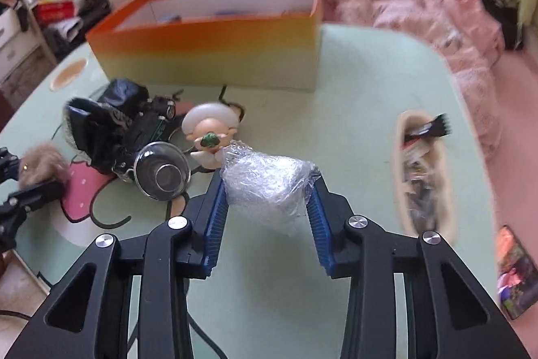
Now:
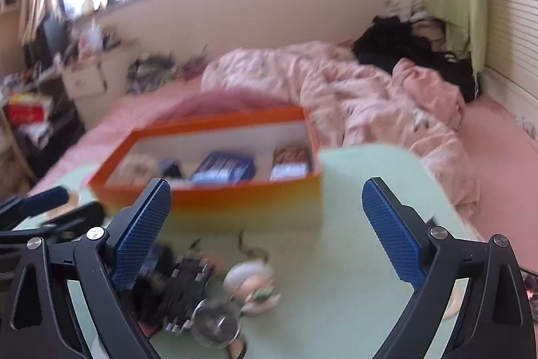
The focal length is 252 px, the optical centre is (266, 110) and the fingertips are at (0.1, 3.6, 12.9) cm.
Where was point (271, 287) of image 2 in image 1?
[227, 134]
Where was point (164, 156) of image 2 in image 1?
[169, 14]
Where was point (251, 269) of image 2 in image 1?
[211, 110]
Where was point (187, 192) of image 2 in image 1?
[171, 26]
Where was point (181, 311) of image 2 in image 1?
[132, 155]
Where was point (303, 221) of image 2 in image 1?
[293, 82]
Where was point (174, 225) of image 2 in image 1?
[157, 71]
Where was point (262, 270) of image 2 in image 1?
[223, 114]
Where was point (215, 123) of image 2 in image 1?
out of view
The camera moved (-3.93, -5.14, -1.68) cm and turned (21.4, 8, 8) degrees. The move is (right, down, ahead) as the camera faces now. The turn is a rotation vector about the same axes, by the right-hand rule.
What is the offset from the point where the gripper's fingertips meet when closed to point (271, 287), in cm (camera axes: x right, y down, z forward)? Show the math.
Match in image 1: (227, 134)
Lens distortion: large, but it has little effect on this depth
Corrected for the turn = (227, 134) rotated by (-21.4, -8, -8) degrees = (194, 249)
Shift in x = 194 - 271 = -77 px
Pixels from centre = 194 - 266 = -72 px
Depth = (focal length × move right - pixels from centre × move ahead) / shift = (252 × (-3.93) - (-72) × (-1.68)) / (-77) = (-990.36 - 120.96) / (-77) = -1111.32 / (-77) = 14.4 cm
Right of the camera ≈ 0.3 cm
Down from the camera ≈ 12.3 cm
From the fingertips = (right, down, depth) - fingertips = (0.3, 12.3, 14.4) - (0.1, 3.6, 12.9) = (0.2, 8.7, 1.5) cm
Would the fingertips close on that exact spot? no
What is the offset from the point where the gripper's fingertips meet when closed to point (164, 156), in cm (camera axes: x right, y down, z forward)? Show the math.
Match in image 1: (169, 14)
Lens distortion: too large to triangulate
Estimated depth ≈ 32.6 cm
Right of the camera ≈ -14.2 cm
Down from the camera ≈ 6.3 cm
From the fingertips = (right, down, depth) - fingertips = (-14.2, 6.3, 32.6) - (0.1, 3.6, 12.9) = (-14.3, 2.7, 19.7) cm
Would the fingertips close on that exact spot? no
